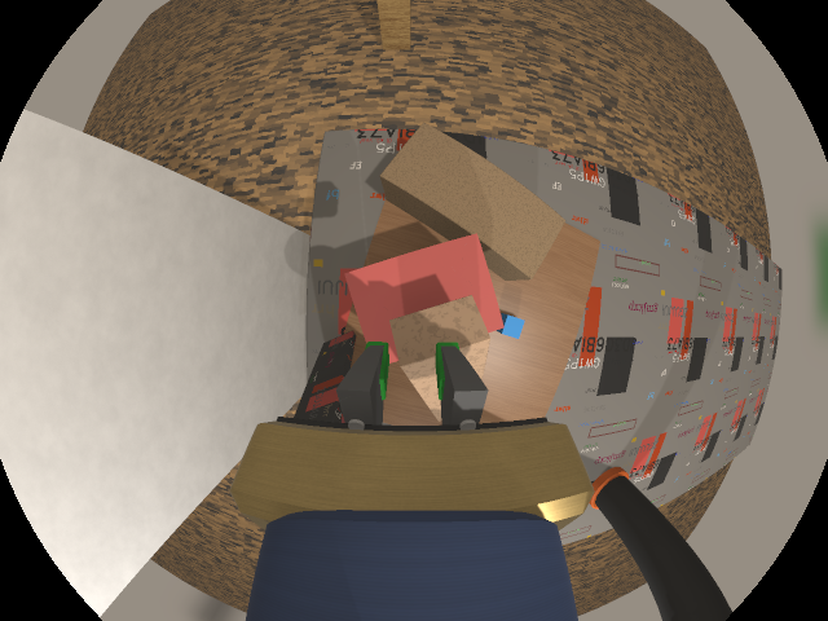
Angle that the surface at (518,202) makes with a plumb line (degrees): 90
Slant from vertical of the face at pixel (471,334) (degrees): 53
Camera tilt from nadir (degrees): 5
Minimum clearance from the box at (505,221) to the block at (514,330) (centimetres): 4
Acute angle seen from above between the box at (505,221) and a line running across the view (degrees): 34
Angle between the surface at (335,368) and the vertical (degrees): 15
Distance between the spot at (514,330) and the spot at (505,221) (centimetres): 13
